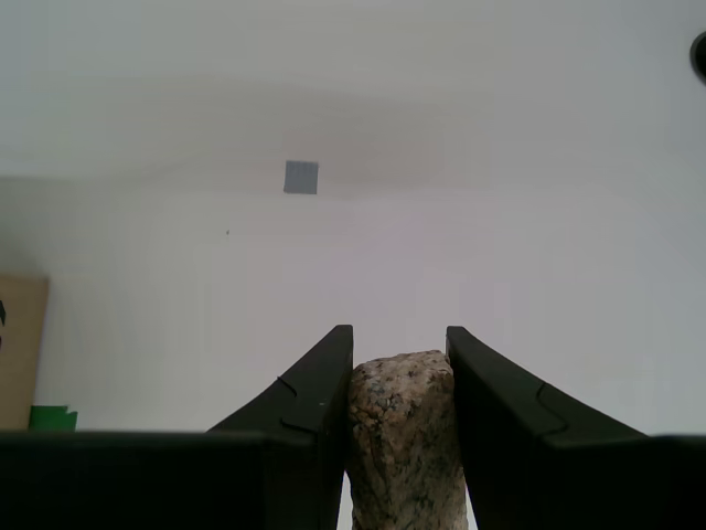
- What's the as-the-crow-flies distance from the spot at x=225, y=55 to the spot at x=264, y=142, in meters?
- Straight line: 0.080 m.
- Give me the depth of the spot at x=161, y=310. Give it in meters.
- That's 0.303 m.
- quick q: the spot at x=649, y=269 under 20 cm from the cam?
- no
